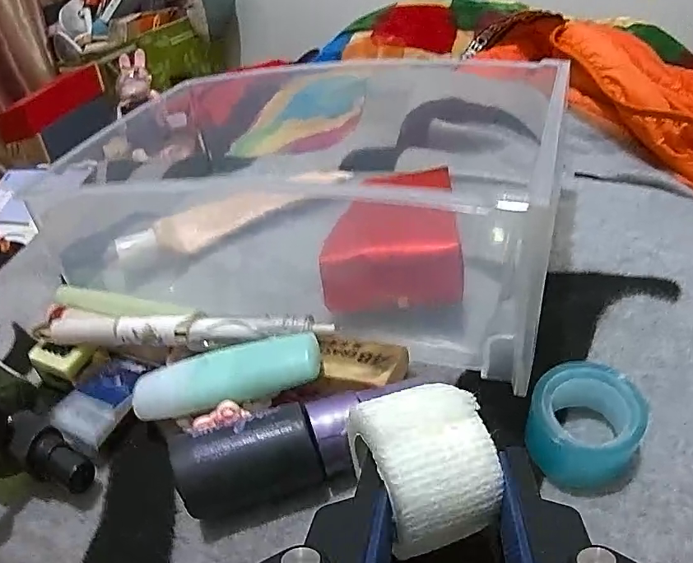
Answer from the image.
closer to camera: point (238, 451) or point (661, 136)?
Point (238, 451).

Camera distance of point (679, 10)?
~123.3 centimeters.

depth from camera for point (203, 116)
~34.3 centimeters.

What's the camera depth reading for point (438, 295)?
~15.9 centimeters.

Between point (661, 136) and point (238, 451), what's the distance?
~43.9 centimeters.

What's the extra depth of point (476, 146) beyond point (46, 466)?
~13.0 centimeters.

